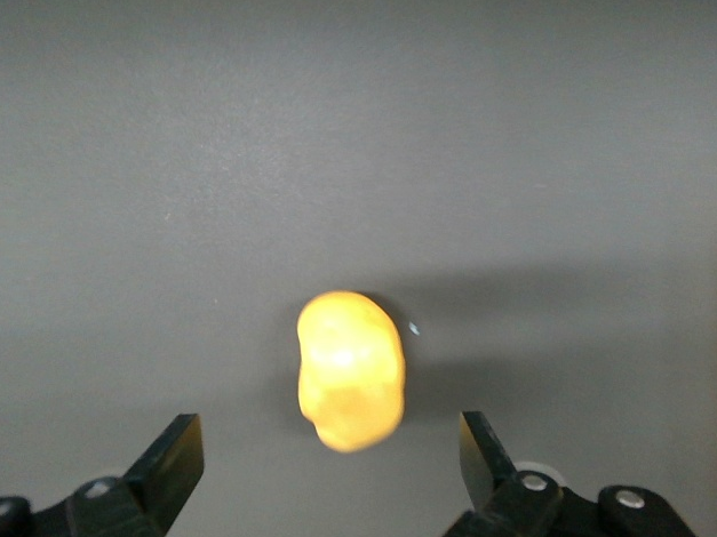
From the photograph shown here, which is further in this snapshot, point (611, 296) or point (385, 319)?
point (611, 296)

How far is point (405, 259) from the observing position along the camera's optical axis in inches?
11.07

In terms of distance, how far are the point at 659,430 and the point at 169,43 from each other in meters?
0.399

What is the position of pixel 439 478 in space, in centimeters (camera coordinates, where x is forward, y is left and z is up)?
(29.7, -5.5, -14.2)

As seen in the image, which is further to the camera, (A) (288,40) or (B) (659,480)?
(B) (659,480)

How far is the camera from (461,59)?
26.7cm

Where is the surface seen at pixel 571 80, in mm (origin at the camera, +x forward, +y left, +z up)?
(266, -128, 114)

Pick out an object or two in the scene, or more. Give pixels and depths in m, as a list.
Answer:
- potato (350, 371): 0.238 m

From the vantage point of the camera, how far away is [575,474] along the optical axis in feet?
0.966

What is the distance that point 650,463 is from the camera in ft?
0.958

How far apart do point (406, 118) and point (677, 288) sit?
203 mm

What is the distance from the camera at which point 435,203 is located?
277mm

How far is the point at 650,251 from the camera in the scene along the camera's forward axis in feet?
0.907

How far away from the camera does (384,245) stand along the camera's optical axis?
281 millimetres

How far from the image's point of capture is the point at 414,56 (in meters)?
0.267

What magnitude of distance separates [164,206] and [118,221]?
0.032m

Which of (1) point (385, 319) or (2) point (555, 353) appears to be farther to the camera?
(2) point (555, 353)

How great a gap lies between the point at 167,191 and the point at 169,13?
0.107m
